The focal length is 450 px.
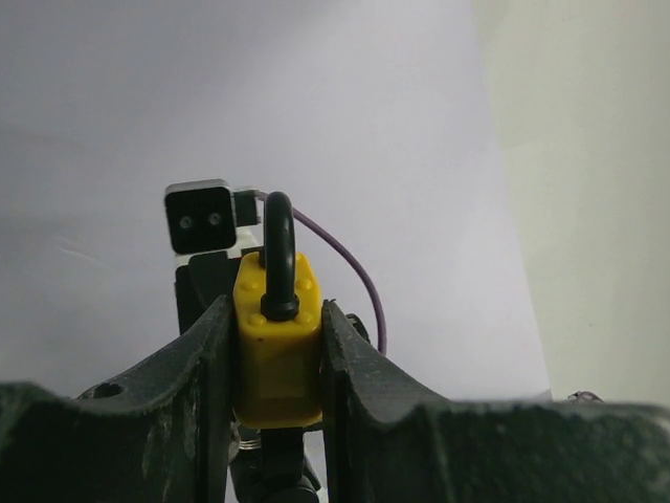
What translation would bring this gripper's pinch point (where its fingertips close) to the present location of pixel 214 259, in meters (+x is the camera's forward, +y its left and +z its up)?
(0.106, 0.052, 0.014)

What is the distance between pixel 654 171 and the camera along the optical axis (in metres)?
1.034

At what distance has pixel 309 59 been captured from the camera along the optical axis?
25.26 inches

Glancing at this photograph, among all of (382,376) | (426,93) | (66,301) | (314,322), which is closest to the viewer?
(382,376)

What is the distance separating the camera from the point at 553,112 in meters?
0.915

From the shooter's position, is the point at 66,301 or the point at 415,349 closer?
the point at 66,301

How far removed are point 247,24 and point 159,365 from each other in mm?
623

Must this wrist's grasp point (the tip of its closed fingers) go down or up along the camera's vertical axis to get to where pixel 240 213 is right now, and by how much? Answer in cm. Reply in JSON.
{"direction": "up", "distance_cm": 4.3}

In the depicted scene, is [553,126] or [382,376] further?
[553,126]

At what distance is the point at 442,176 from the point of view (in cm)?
73.9

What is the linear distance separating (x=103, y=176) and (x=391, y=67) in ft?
1.446

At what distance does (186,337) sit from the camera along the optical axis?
0.103 metres

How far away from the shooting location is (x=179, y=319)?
0.250 m

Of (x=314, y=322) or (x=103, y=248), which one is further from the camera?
(x=103, y=248)

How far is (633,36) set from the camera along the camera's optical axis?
3.092 feet

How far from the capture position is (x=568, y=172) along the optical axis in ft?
3.147

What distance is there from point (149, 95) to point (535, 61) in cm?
70.6

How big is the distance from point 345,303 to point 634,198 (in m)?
0.741

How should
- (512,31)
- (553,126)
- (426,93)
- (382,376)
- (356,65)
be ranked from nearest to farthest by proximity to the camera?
(382,376) < (356,65) < (426,93) < (512,31) < (553,126)

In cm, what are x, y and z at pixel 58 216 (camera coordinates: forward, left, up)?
(56.4, 36.3, 4.6)

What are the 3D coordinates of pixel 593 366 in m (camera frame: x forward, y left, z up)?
(1.106, -0.607, -0.271)

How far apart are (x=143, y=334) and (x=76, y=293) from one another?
0.106 metres

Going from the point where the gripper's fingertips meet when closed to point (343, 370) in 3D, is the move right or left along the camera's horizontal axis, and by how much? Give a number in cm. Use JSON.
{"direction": "right", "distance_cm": 1.9}

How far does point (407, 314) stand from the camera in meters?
0.756

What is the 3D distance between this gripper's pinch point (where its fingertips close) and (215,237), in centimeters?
15.4

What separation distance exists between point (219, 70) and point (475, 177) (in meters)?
0.435

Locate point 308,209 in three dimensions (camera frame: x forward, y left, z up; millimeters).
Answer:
(674, 41, 63)
